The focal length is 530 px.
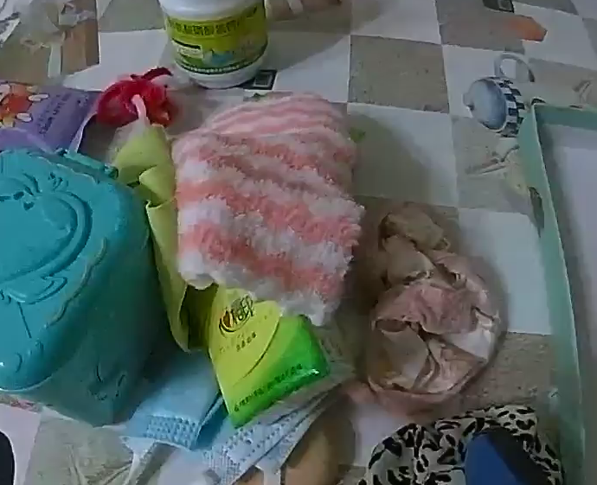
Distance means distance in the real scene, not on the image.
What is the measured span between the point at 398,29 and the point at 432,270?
20.3 cm

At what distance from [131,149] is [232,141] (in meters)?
0.06

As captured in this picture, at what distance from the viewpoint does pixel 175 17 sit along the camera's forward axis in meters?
0.27

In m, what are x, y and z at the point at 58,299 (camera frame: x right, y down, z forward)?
(-0.073, 0.017, 0.149)

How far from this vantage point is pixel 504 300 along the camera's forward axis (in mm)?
244

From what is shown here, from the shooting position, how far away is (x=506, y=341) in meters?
0.23

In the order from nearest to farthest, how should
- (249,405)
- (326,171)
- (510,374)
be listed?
(249,405)
(326,171)
(510,374)

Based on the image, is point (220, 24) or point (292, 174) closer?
point (292, 174)

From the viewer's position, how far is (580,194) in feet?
0.89

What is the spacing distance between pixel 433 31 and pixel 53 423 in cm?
33.6

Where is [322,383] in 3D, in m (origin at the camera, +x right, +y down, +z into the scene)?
(0.008, 0.045, 0.167)

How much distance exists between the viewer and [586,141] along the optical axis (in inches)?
11.17

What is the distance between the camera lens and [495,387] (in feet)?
0.73

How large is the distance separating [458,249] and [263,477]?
5.72 inches

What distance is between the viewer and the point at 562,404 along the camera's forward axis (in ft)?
0.68

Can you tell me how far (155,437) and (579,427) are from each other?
0.555 feet

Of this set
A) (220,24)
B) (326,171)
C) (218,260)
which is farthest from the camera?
(220,24)

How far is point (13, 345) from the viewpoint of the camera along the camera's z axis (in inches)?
5.55

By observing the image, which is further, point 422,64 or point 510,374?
point 422,64

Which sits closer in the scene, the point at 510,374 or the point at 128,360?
the point at 128,360

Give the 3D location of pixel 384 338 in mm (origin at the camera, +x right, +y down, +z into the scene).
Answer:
(34, 37, 202)

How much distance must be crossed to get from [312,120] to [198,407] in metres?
0.13

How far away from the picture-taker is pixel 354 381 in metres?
0.20
